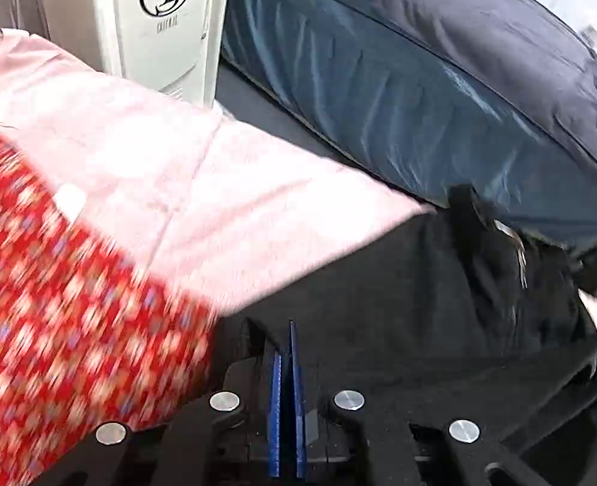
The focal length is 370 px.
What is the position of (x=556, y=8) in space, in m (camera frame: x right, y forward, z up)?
(0.899, 0.849, 0.782)

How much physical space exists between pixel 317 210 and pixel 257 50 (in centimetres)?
96.8

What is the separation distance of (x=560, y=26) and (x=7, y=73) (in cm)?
136.2

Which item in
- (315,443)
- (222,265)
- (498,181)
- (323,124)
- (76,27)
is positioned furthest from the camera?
(323,124)

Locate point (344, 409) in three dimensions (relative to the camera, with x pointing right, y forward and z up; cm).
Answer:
(1.1, 8.0, -3.9)

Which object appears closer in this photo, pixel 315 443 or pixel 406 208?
pixel 315 443

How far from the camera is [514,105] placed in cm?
64.3

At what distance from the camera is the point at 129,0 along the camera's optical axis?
1.685 feet

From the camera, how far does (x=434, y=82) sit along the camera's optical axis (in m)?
0.748

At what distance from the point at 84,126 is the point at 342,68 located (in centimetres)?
77.3

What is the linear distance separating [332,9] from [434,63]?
301 millimetres

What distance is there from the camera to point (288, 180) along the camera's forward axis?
0.329m

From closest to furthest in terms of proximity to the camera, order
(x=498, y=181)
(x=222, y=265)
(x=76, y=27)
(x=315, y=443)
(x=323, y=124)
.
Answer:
(x=315, y=443) → (x=222, y=265) → (x=76, y=27) → (x=498, y=181) → (x=323, y=124)

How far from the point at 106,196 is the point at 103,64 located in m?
0.485

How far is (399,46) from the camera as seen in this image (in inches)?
29.64

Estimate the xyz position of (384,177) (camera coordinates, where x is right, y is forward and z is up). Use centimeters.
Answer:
(25.1, 105.2, 18.9)

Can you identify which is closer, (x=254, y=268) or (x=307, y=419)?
(x=307, y=419)

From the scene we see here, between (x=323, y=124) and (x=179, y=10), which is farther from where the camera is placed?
(x=323, y=124)

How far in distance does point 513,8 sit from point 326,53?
0.562 meters

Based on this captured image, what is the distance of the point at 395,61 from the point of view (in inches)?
30.86

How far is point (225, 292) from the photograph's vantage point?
0.901 ft

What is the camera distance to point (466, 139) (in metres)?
0.779

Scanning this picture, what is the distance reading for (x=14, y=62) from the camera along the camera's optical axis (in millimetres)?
304
